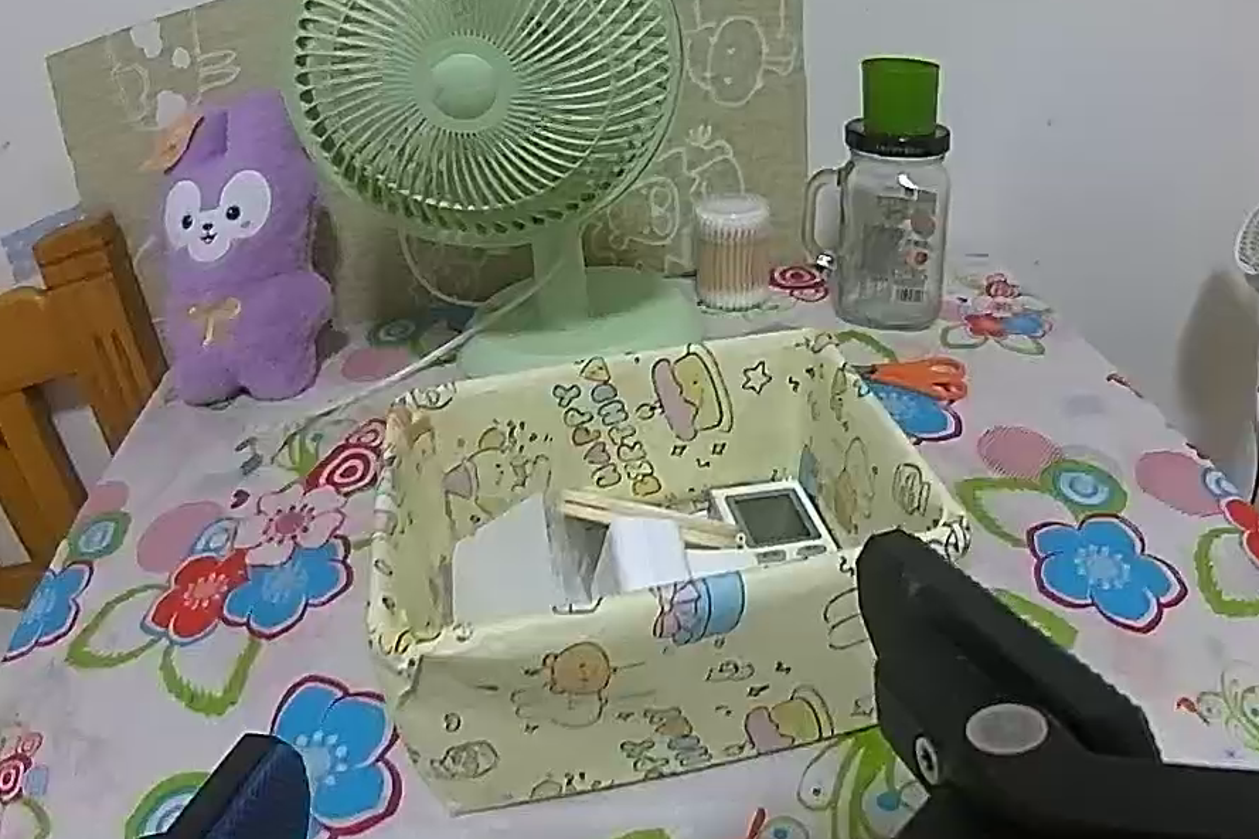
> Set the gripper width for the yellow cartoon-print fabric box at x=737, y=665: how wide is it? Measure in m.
Approximately 0.196 m.
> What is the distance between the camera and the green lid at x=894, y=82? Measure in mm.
501 mm from the camera.
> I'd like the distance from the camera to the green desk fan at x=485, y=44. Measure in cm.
Approximately 38.0 cm.
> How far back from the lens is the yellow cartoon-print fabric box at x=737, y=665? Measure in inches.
11.0 in or so.
